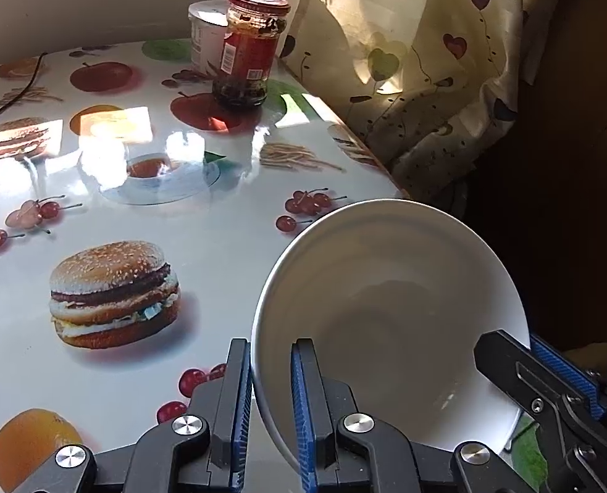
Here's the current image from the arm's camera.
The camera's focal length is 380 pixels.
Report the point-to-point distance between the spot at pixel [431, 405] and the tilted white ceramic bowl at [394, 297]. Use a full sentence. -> The straight-line distance between the spot at pixel [431, 405] and the tilted white ceramic bowl at [394, 297] is 5.2 centimeters.
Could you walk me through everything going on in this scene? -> A white bowl is tipped toward the camera at the edge of a table, with dark gripper fingers around its rim. The table's surface is printed with food pictures such as a burger and cherries, and bright sunlight falls across it. At the back are a jar with a red label and a whitish container, beside a patterned curtain.
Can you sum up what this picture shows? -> A gripper is holding or reaching around the rim of a tilted white bowl beside a sunlit table decorated with food pictures.
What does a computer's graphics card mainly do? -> It renders the images and video that are shown on the screen.
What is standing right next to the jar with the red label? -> A whitish container is standing next to the jar.
